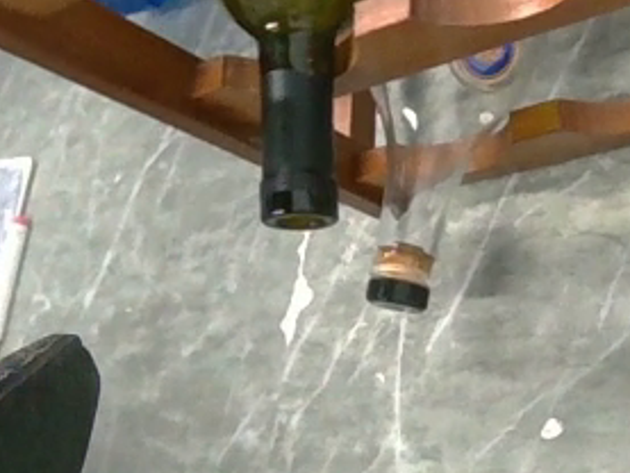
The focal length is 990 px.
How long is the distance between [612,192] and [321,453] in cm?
20.3

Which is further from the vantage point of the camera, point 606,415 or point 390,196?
point 390,196

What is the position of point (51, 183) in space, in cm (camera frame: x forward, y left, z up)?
(76.6, 19.6, 4.0)

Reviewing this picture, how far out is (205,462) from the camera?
1.884 feet

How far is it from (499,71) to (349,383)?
184 millimetres

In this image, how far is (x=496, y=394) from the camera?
45.7 centimetres

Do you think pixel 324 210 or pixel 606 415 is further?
pixel 606 415

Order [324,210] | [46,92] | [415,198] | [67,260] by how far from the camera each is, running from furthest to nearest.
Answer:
[46,92] > [67,260] > [415,198] > [324,210]

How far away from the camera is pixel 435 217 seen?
0.46m

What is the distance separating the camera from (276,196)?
0.37 meters

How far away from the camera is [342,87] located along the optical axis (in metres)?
0.40

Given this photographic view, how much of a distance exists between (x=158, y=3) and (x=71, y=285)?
211 millimetres

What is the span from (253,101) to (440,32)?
97mm

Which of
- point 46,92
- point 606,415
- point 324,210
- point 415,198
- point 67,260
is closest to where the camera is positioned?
point 324,210

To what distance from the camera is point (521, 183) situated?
0.48 meters

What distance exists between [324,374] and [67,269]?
0.873 feet

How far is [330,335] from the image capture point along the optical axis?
537 millimetres

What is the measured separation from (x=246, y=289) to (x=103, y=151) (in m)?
0.20

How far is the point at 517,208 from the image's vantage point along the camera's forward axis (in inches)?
18.75

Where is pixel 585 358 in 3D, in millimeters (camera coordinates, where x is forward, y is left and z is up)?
(431, -121, -54)

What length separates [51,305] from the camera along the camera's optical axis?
0.72 meters

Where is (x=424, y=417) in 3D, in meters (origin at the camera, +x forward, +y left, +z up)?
(0.481, -0.054, -0.089)

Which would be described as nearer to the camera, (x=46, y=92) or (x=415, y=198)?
(x=415, y=198)
